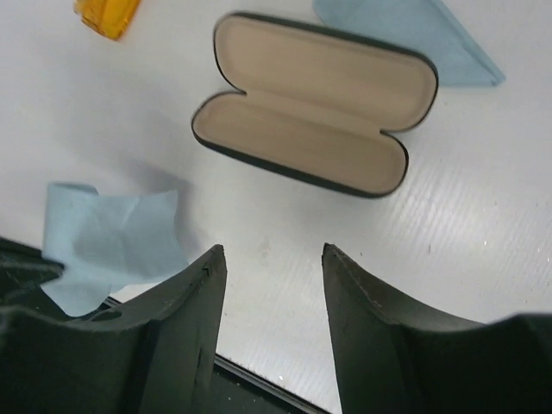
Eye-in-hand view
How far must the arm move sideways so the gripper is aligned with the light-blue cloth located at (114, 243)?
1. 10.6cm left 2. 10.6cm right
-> 1
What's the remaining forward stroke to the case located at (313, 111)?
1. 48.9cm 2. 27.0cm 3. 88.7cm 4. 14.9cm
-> 4
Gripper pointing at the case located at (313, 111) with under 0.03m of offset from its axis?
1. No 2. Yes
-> 1
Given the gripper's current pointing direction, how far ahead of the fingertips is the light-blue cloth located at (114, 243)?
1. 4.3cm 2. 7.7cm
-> 1
